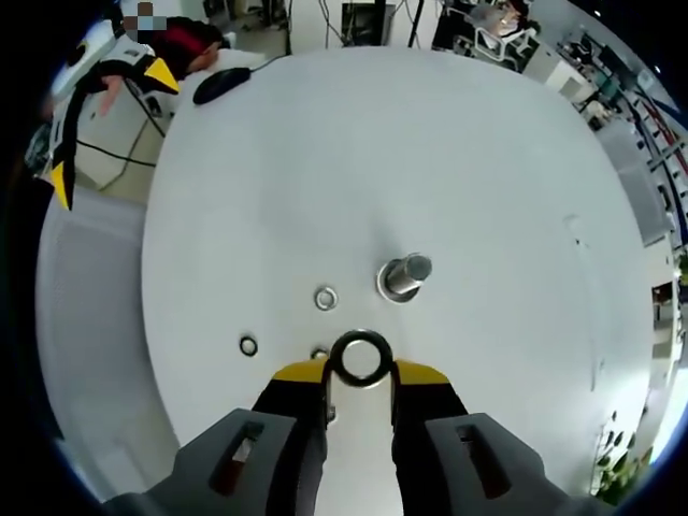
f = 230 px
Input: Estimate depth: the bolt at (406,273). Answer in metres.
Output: Around 0.131 metres.
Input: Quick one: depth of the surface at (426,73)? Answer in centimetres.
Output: Around 28.3 centimetres.
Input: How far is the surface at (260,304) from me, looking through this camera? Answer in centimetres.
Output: Around 18.7 centimetres.
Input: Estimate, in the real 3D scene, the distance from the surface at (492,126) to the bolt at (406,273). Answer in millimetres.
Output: Around 312 millimetres.
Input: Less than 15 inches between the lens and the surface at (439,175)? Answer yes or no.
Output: Yes.
